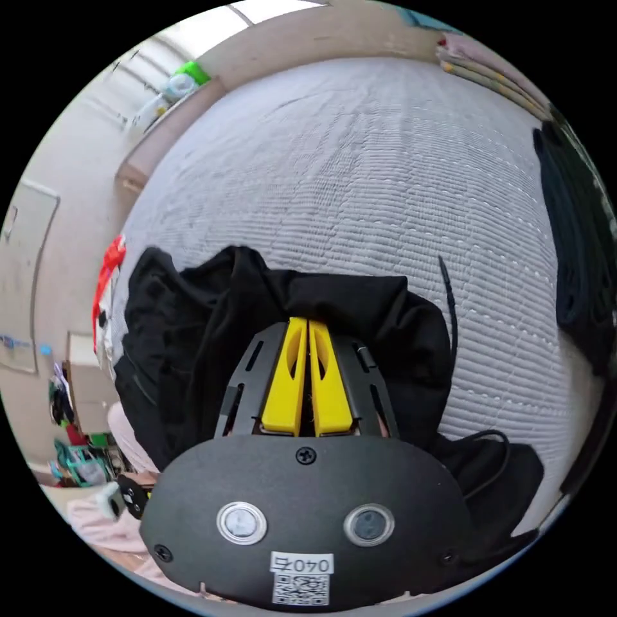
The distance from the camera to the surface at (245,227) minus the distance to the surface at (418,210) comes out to 0.088m.
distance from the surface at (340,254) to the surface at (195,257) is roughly 0.277m
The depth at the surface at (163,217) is 0.413m.
